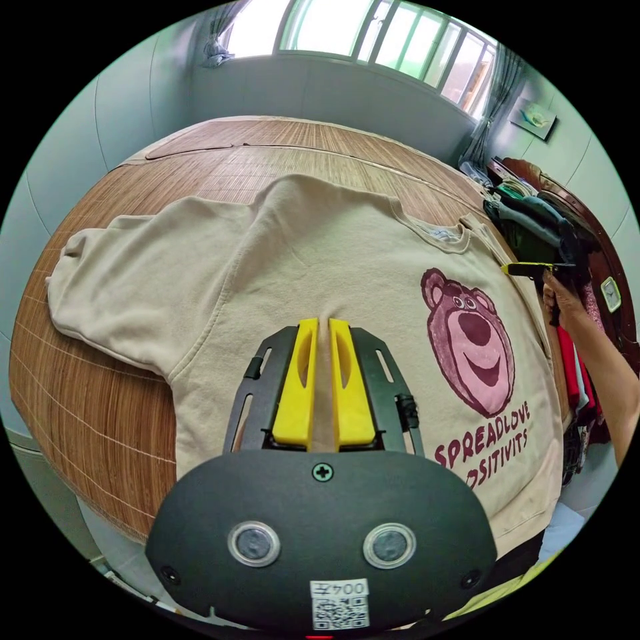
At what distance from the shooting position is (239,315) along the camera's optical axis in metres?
0.162

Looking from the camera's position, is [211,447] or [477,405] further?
[477,405]

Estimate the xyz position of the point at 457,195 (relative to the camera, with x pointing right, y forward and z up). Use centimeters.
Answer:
(53.6, 51.7, 51.5)

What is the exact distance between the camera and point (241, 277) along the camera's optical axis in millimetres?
175

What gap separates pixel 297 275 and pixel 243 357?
9.9 cm

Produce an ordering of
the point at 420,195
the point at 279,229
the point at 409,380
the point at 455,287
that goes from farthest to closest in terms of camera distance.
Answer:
the point at 420,195 → the point at 455,287 → the point at 279,229 → the point at 409,380

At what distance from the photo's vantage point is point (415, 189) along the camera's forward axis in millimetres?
399

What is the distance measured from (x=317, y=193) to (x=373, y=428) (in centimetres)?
28.6

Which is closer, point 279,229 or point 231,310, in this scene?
point 231,310

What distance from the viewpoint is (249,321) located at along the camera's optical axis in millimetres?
162

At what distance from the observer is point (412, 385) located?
0.549 ft

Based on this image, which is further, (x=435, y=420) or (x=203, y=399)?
(x=435, y=420)

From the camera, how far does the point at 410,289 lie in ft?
0.716

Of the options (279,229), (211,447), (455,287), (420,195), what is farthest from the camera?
(420,195)

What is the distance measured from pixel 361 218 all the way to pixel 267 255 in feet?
0.527

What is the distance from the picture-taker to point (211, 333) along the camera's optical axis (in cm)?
14.9

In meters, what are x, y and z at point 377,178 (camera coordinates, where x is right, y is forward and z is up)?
(0.135, 0.366, 0.362)

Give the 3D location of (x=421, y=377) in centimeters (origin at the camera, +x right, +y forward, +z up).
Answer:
(10.2, 17.3, -5.2)

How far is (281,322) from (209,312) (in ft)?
0.228

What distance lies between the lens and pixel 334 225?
23.5 cm

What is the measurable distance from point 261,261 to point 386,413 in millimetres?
181

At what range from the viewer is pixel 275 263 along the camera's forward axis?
192 mm

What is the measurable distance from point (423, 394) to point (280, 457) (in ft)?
0.541
